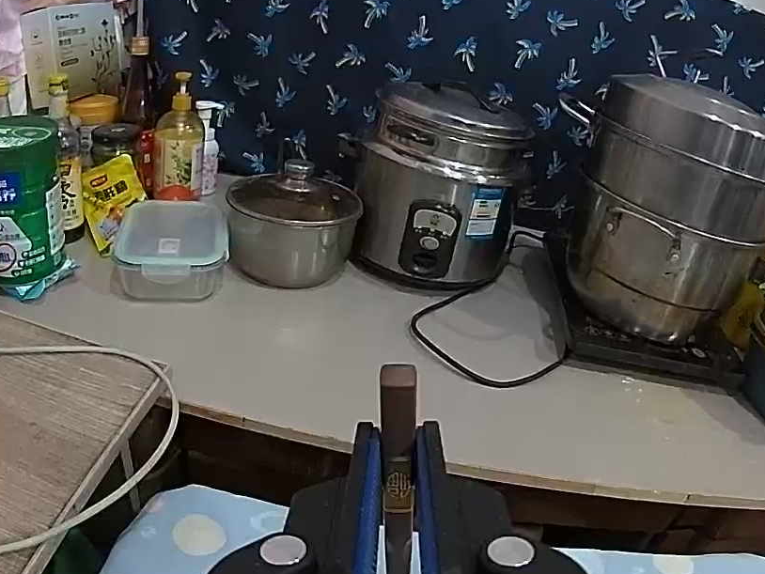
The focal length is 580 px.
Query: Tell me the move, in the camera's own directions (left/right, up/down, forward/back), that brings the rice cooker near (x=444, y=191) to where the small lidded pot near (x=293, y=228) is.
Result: 19.3 cm left, 5.0 cm down and 1.5 cm back
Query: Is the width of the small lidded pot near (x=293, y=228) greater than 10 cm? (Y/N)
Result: Y
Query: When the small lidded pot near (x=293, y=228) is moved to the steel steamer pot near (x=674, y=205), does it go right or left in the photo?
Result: right
